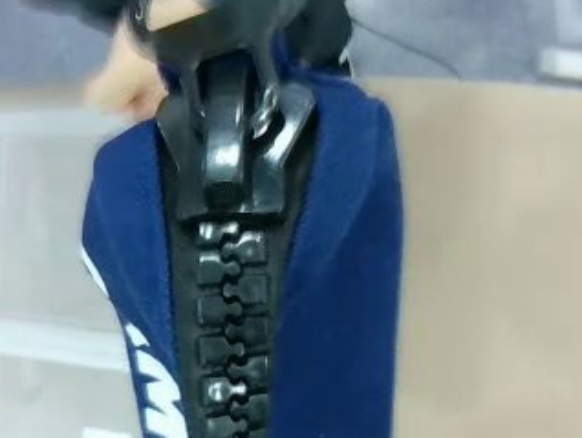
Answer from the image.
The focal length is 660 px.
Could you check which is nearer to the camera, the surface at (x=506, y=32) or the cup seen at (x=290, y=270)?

Not in the image.

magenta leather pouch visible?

No.

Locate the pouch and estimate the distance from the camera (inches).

(x=324, y=312), 5.3 inches

